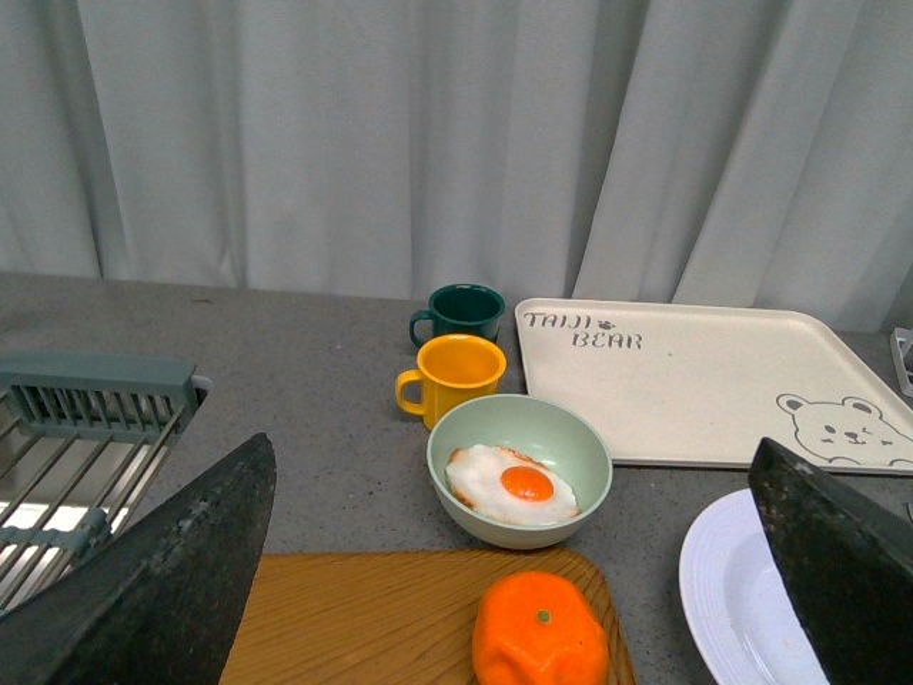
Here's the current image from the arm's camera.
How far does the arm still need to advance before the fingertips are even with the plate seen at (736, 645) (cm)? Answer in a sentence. Only counting the approach direction, the plate seen at (736, 645) is forward of the fingertip plane by 12.1 cm.
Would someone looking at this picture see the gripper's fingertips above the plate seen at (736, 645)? Yes.
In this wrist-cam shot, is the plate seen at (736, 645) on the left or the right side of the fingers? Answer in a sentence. The plate seen at (736, 645) lies to the gripper's right.
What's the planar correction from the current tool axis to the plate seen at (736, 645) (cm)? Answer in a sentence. To line the gripper up with the plate seen at (736, 645) in its own frame, it should move 15.5 cm to the right and 24.9 cm down.
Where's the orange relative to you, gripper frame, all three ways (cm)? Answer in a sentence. The TCP reaches the orange after a tool-frame translation of 3.1 cm to the right, 20.1 cm down and 9.8 cm forward.
